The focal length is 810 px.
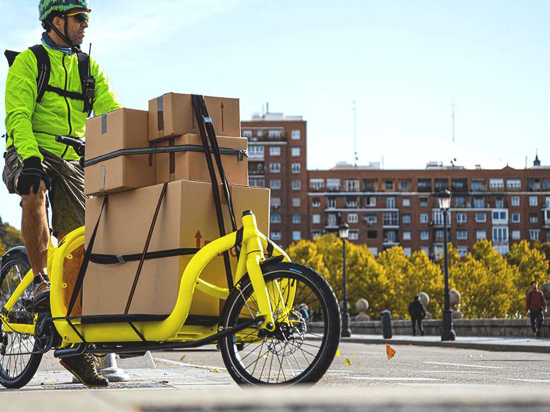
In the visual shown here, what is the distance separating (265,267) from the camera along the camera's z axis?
398cm

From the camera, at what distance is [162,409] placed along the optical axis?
158 centimetres

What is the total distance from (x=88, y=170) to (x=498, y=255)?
79624 millimetres

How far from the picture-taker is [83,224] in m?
5.49

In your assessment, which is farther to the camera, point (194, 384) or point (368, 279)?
point (368, 279)

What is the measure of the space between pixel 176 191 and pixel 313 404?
108 inches

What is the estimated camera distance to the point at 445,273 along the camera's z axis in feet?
89.1

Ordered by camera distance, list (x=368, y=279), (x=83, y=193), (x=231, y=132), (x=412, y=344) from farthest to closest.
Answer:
(x=368, y=279) → (x=412, y=344) → (x=83, y=193) → (x=231, y=132)

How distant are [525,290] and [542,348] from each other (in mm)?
63407

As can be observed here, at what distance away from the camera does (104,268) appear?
4.65 m

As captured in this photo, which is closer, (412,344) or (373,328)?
(412,344)

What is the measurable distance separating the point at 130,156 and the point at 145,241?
19.1 inches

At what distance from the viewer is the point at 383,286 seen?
79.2 m

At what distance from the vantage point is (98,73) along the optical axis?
5683mm

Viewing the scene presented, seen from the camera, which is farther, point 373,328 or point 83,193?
point 373,328

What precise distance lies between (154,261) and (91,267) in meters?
0.58

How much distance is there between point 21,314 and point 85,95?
5.15 ft

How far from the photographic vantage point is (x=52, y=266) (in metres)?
4.98

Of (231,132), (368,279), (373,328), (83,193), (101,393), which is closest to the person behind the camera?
(101,393)

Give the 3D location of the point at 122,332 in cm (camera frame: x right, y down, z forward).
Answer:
(-83, 69, 438)

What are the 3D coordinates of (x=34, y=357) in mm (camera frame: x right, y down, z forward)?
(-1531, 967, 5098)

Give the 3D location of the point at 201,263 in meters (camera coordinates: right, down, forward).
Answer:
(-0.36, 0.29, 4.01)

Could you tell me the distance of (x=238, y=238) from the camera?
162 inches
